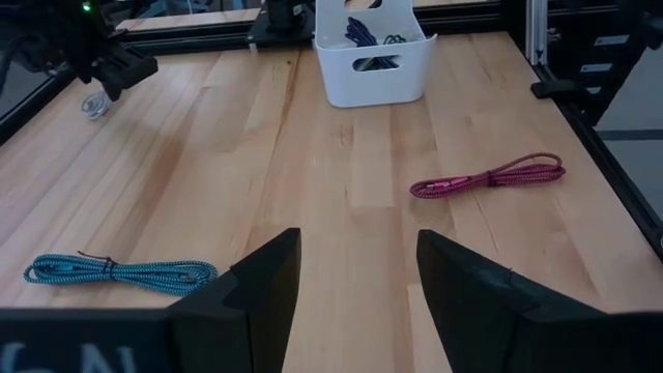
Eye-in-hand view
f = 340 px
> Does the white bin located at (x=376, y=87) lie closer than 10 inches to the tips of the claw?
no
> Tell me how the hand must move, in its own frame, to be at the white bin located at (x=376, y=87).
1.6 inches to the right; 1.3 inches up; 13.2 inches forward
